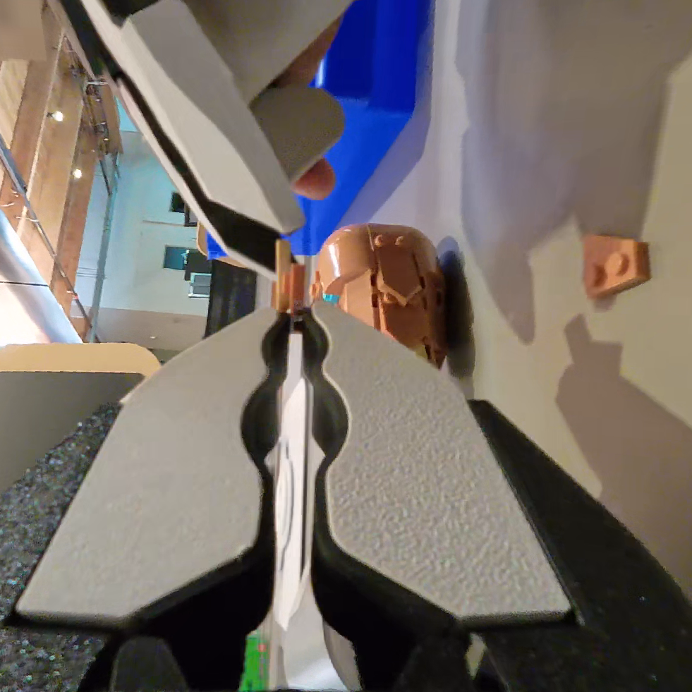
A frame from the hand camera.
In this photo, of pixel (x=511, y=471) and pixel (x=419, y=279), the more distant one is pixel (x=419, y=279).
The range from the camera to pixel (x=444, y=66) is 25.2 cm.
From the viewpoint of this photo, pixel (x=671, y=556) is 11.1 cm away.
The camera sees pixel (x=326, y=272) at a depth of 21.5 cm.
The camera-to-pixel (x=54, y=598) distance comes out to 6.2 cm.
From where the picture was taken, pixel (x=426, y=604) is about 6.6 cm away.
